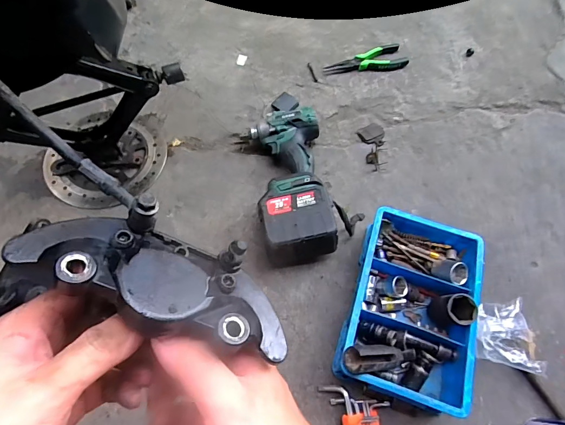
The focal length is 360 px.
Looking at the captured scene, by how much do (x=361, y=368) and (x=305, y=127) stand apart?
40.9cm

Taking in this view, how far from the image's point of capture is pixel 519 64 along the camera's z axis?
809 millimetres

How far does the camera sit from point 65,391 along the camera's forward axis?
16.2 centimetres

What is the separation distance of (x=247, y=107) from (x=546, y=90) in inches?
25.61

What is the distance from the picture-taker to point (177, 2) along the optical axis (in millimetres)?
846

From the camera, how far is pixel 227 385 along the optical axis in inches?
7.31

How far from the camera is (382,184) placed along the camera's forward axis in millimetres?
667

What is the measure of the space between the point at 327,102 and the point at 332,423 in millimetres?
575

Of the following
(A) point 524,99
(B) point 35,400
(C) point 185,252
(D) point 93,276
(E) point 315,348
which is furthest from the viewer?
(A) point 524,99

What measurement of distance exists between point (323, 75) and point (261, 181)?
29.1cm

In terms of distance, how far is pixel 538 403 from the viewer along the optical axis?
513 millimetres

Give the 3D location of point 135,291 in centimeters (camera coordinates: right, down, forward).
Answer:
(-7.3, 3.9, 17.8)

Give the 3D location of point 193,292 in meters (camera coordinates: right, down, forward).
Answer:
(-0.048, 0.043, 0.192)

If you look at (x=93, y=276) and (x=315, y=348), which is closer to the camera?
(x=93, y=276)

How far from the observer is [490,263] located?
1.989ft

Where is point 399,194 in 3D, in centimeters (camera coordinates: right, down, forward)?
(21.5, -3.2, 65.9)

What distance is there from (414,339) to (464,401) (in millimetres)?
90

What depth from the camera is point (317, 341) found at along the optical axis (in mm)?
539

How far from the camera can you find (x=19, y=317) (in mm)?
185

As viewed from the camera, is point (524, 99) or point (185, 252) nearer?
point (185, 252)

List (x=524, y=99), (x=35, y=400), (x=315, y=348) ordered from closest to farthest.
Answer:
(x=35, y=400)
(x=315, y=348)
(x=524, y=99)

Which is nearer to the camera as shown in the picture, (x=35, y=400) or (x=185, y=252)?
(x=35, y=400)

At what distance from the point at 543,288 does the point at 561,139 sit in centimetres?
32.9
